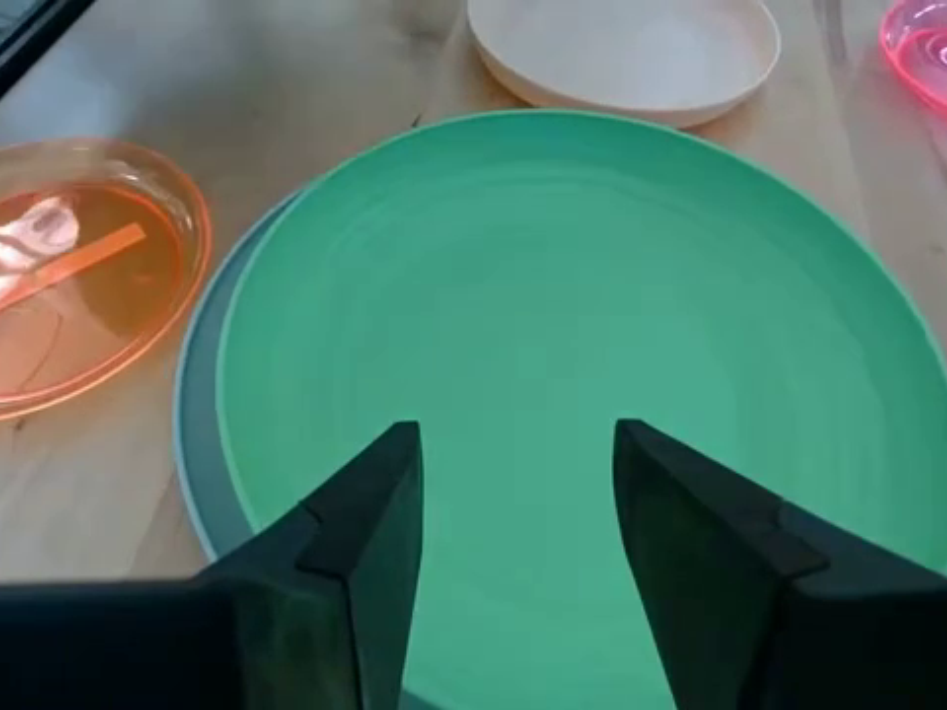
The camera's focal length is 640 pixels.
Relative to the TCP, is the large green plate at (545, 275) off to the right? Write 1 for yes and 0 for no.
1

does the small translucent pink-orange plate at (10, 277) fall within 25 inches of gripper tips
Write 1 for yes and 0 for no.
1

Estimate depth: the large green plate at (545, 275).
Roughly 10.8 inches

